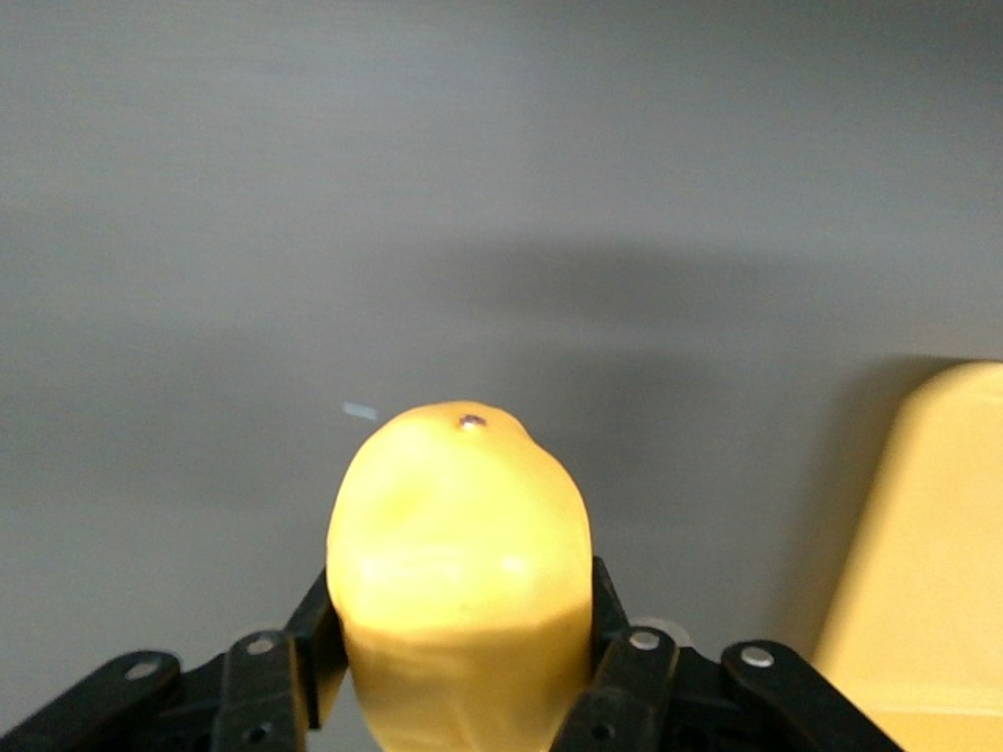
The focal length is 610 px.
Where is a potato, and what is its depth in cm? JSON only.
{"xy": [458, 582], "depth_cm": 11.9}
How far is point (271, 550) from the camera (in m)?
0.329
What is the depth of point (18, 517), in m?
0.317
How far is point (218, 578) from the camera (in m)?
0.335
